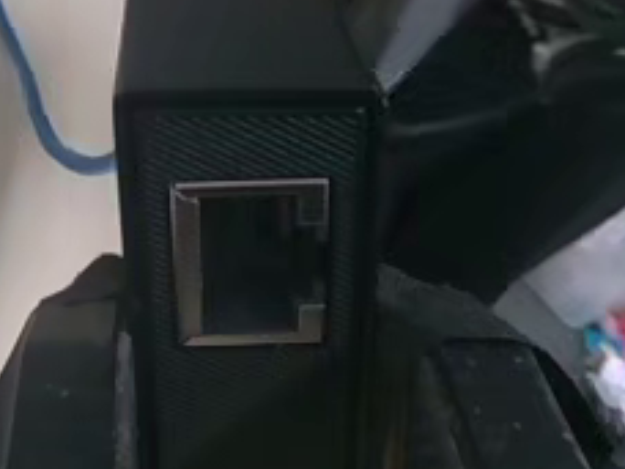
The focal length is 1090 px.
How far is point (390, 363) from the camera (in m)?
0.084
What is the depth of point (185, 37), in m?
0.091
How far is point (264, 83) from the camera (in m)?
0.082
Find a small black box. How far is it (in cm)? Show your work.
Location: (245, 100)
Endpoints: (130, 290), (371, 290)
Size in pixels = 371 - 130 = 241 px
True size ≈ 1.9 cm
Depth = focal length × true size / size in pixels = 1090 × 1.9 / 241 = 8.6 cm
